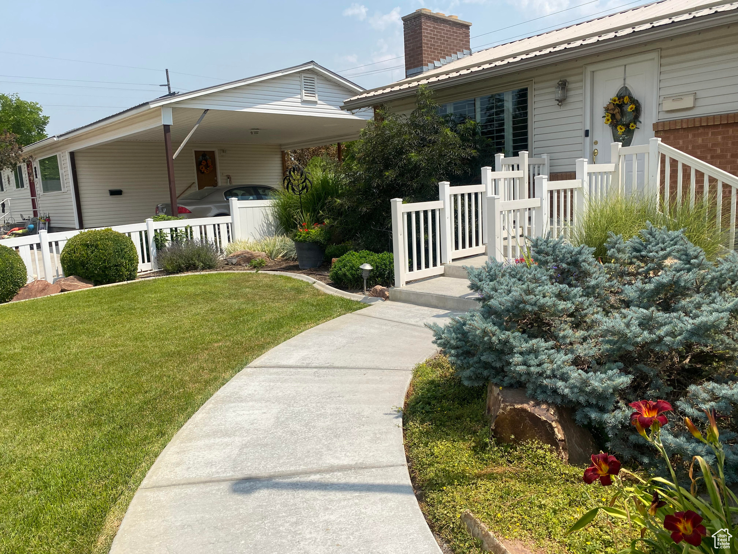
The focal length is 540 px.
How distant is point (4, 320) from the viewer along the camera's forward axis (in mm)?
6699

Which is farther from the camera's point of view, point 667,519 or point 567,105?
point 567,105

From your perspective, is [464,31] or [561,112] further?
[464,31]

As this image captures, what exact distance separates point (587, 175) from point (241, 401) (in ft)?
16.9

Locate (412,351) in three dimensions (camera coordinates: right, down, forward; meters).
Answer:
(0.38, 0.66, 4.77)

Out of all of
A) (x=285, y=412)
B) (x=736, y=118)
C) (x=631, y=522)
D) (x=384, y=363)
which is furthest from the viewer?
(x=736, y=118)

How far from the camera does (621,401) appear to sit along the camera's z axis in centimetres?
264

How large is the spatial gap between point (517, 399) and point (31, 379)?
13.1ft

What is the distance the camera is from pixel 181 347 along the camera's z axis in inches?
205

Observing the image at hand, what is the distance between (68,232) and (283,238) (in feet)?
12.7

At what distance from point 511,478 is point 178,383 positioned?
9.14 ft

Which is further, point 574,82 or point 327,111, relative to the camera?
point 327,111

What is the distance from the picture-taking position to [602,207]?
554cm

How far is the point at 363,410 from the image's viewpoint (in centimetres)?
356

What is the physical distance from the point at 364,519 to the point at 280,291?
18.1 ft

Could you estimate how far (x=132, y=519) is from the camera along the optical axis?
250 centimetres

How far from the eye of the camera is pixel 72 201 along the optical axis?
60.6ft

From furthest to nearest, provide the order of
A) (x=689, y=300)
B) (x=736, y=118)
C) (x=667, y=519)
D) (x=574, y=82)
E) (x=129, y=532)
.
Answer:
(x=574, y=82)
(x=736, y=118)
(x=689, y=300)
(x=129, y=532)
(x=667, y=519)

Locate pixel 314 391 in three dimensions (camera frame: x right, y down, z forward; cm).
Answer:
(-40, 84, 393)

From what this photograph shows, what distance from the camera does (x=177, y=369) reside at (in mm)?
4629

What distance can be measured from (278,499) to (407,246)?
15.4 ft

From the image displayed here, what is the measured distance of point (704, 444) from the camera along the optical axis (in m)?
2.29

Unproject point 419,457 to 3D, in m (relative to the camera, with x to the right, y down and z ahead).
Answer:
(0.28, 0.97, 2.91)
